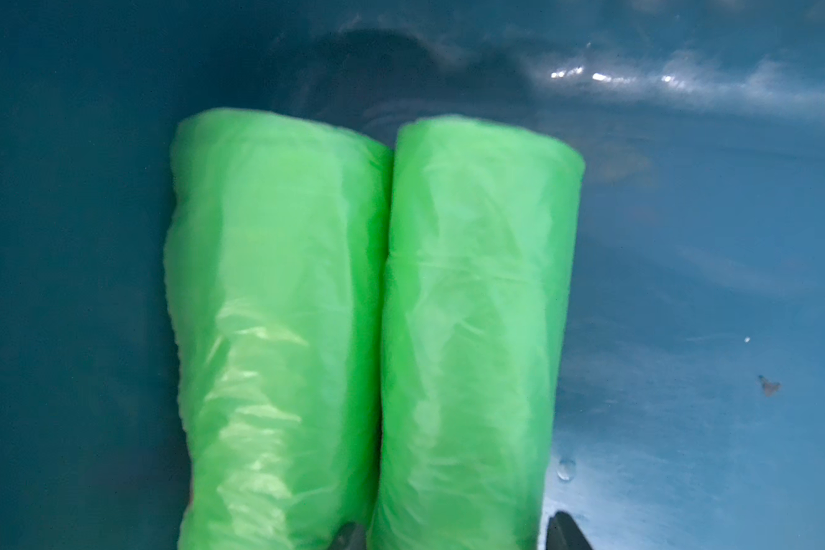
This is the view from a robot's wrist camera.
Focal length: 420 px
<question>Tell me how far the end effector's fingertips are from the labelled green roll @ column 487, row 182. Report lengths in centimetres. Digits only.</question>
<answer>7.1</answer>
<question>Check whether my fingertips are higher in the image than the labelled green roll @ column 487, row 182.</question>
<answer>no</answer>
